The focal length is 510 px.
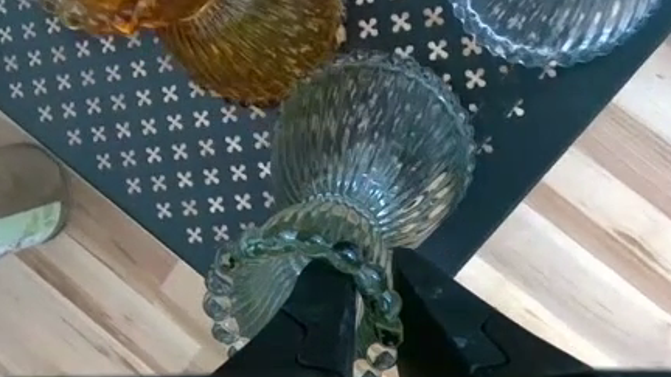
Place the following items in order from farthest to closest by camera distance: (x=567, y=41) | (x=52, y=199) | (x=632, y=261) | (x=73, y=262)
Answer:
(x=73, y=262), (x=52, y=199), (x=632, y=261), (x=567, y=41)

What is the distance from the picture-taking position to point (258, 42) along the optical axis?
0.146 metres

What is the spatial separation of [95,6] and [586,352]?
324mm

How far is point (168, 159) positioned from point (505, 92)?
0.412 feet

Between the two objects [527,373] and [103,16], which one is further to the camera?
[103,16]

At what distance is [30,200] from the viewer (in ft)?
1.064

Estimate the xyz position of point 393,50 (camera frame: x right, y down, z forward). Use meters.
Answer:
(0.020, -0.047, 0.171)

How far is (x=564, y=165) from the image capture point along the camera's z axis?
0.294m

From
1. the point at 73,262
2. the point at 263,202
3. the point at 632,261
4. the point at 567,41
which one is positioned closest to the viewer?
the point at 567,41

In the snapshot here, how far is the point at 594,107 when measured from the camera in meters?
0.164

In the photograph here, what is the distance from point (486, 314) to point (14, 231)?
330 millimetres

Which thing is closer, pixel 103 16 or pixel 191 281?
pixel 103 16

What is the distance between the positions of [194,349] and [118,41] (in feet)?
0.804

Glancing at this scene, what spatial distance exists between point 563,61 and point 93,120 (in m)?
0.172

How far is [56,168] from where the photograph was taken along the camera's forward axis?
354mm

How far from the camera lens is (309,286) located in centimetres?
8.5

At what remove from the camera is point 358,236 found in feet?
0.294

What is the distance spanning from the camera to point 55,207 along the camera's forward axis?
0.346 meters

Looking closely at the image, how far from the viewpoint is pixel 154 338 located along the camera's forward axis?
368 mm

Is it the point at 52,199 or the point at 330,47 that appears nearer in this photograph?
the point at 330,47

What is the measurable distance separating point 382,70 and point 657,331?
267 millimetres

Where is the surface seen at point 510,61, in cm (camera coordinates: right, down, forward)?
(5.7, -4.1, 16.3)

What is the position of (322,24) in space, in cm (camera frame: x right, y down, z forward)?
(-0.4, -5.0, 15.1)
